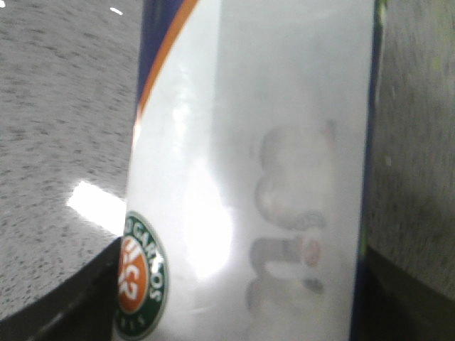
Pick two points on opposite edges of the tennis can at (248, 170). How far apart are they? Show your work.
Actual size ≈ 5.7 cm
Edges: (131, 162), (361, 178)
Size in pixels = sqrt((361 - 131)^2 + (178 - 162)^2) = 231 px
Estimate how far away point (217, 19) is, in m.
0.08
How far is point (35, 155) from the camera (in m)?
0.23
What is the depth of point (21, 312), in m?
0.07
